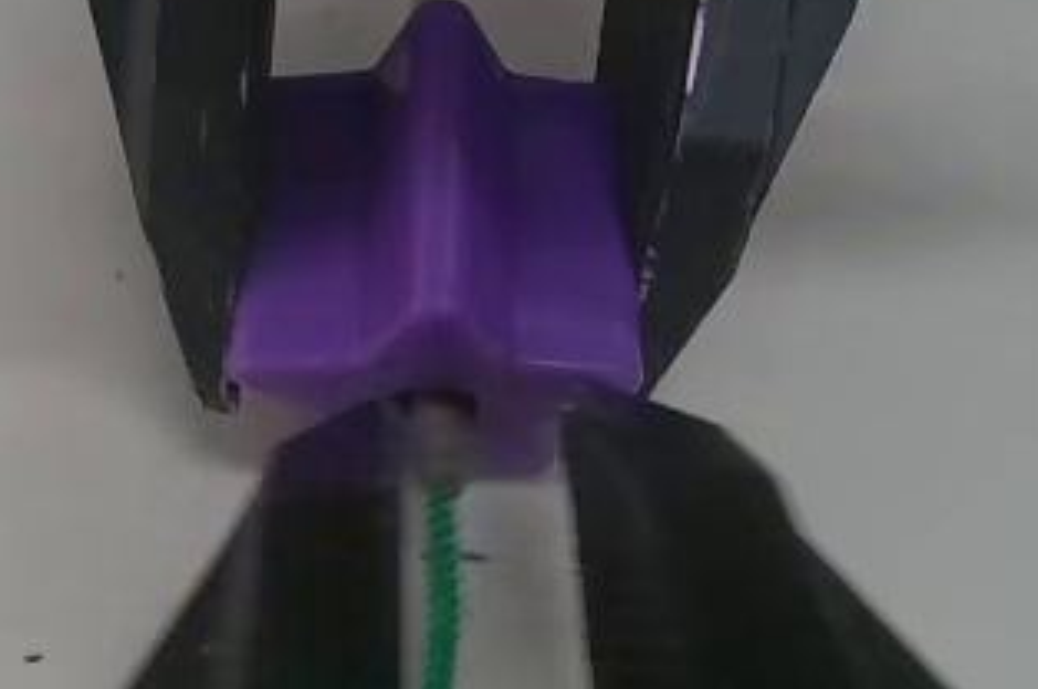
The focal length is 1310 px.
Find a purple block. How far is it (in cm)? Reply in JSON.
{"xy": [439, 236], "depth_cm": 9.7}
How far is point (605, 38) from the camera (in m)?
0.113
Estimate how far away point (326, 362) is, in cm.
9.9
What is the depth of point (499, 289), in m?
0.099
